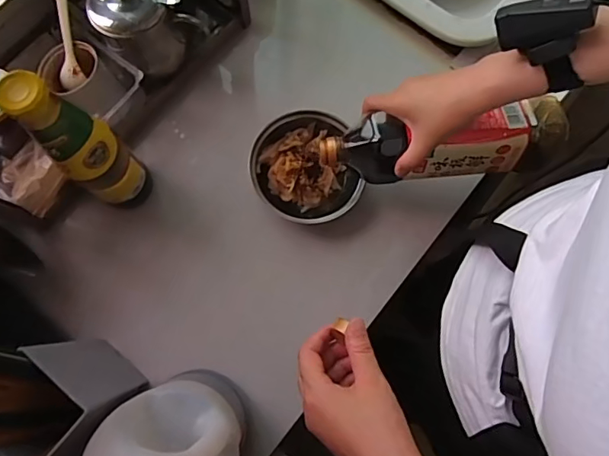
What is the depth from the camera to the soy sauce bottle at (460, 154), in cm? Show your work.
Edges: (319, 153), (569, 129)
True size across the view ≈ 28.0 cm
Size in pixels = √((569 - 319)² + (153 - 129)²) = 251 px
Focal length ≈ 480 px
Distance from the camera = focal length · true size / size in pixels = 480 · 28.0 / 251 = 53.5 cm
